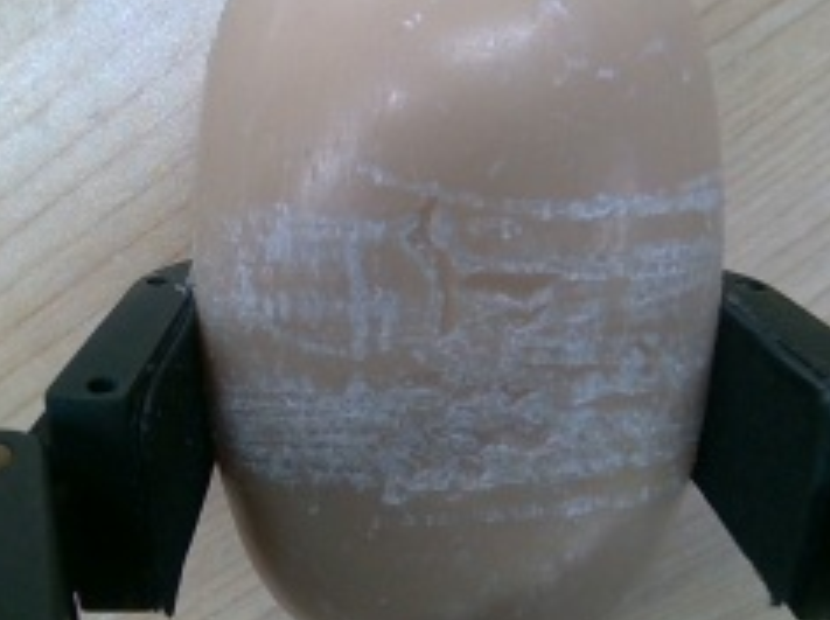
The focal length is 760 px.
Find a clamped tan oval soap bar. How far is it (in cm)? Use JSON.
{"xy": [457, 260], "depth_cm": 7.1}
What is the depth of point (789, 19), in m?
0.106
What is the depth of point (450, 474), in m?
0.076
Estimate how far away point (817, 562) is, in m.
0.072
